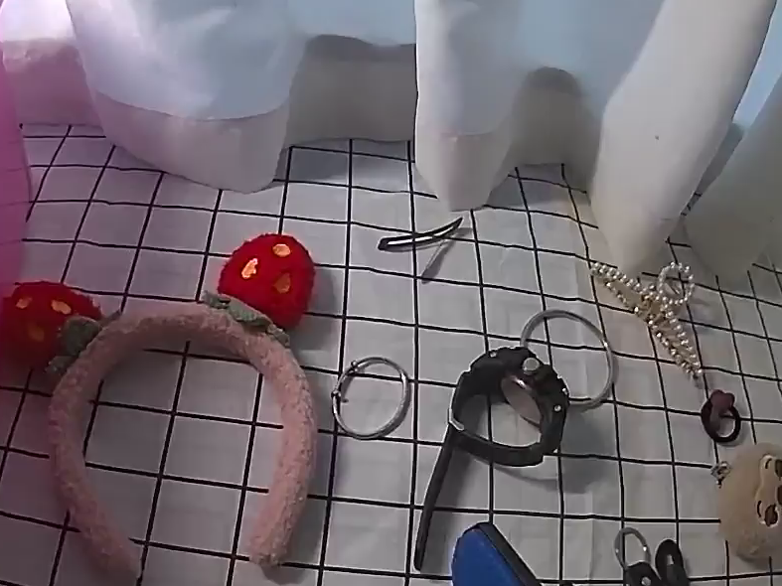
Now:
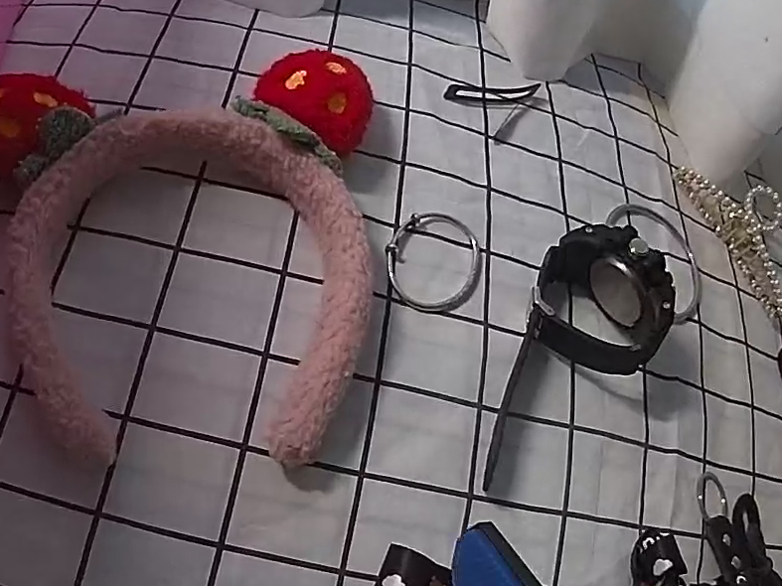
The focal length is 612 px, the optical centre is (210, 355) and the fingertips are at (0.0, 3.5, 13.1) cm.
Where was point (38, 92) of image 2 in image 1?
[55, 300]
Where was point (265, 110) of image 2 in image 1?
[227, 301]
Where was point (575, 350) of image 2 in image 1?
[488, 452]
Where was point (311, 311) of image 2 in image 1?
[275, 451]
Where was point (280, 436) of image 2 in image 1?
[256, 546]
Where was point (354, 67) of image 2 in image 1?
[297, 245]
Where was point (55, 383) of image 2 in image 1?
[95, 525]
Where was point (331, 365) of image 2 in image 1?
[288, 493]
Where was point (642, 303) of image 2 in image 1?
[539, 408]
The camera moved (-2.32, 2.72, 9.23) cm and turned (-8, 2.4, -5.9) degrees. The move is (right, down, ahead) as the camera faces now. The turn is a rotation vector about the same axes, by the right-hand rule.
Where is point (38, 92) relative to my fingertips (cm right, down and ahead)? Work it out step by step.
Match in image 1: (55, 300)
Lens distortion: too large to triangulate
Depth by eye ≈ 25.4 cm
Right of the camera ≈ -7.9 cm
Down from the camera ≈ -12.0 cm
Offset = (right, down, depth) − fingertips = (-7.9, -12.0, 25.4) − (0.0, 3.5, 13.1) = (-7.9, -15.5, 12.3) cm
Would closing now pinch that exact spot? no
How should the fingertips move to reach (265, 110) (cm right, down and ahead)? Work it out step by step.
Match in image 1: (227, 301)
Lens distortion: too large to triangulate
Depth by eye ≈ 25.2 cm
Right of the camera ≈ 2.4 cm
Down from the camera ≈ -10.7 cm
Offset = (right, down, depth) − fingertips = (2.4, -10.7, 25.2) − (0.0, 3.5, 13.1) = (2.4, -14.2, 12.1) cm
Would closing now pinch that exact spot? no
